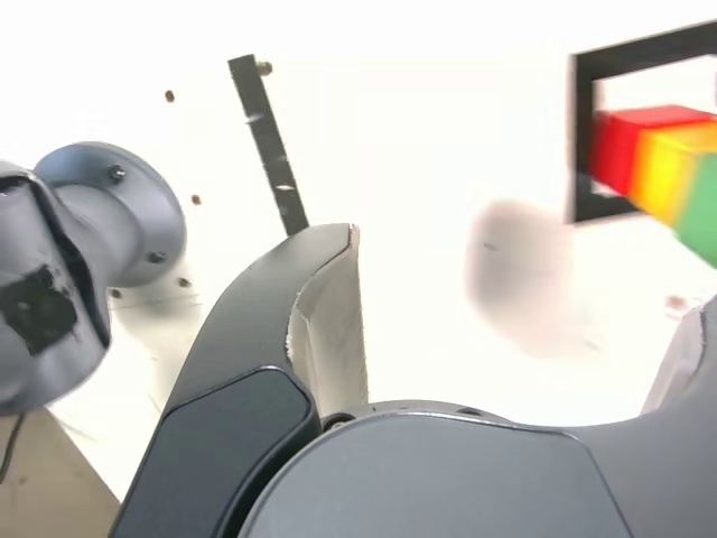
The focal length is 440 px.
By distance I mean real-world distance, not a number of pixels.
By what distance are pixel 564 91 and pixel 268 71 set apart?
17.2cm

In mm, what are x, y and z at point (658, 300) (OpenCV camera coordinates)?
(221, 23, 316)

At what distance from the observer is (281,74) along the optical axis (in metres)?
0.256

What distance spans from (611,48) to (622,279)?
0.507 feet

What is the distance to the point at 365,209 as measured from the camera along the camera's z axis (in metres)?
0.295

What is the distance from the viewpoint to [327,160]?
28.0 cm

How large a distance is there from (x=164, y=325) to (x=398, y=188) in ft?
0.720

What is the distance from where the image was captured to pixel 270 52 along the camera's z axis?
251mm

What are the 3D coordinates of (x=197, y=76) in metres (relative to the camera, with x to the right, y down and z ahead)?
(-0.094, -0.115, 0.259)

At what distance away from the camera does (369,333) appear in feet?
1.136

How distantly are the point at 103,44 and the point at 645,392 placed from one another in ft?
1.527

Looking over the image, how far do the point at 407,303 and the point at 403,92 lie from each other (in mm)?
149

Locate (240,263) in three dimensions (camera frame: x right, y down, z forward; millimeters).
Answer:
(-85, -4, 322)

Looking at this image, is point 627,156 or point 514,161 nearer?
point 627,156

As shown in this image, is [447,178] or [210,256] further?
[210,256]

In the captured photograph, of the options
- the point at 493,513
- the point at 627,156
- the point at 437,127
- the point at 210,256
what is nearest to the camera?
the point at 493,513

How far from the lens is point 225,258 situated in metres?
0.320

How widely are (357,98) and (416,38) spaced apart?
0.045 m

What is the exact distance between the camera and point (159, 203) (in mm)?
289

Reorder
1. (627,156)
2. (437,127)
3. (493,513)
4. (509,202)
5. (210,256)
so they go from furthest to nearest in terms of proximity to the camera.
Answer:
(210,256) > (509,202) > (437,127) > (627,156) > (493,513)

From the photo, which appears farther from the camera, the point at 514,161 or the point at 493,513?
the point at 514,161

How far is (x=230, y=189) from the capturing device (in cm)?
29.4

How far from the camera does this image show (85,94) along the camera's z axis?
26.8 cm
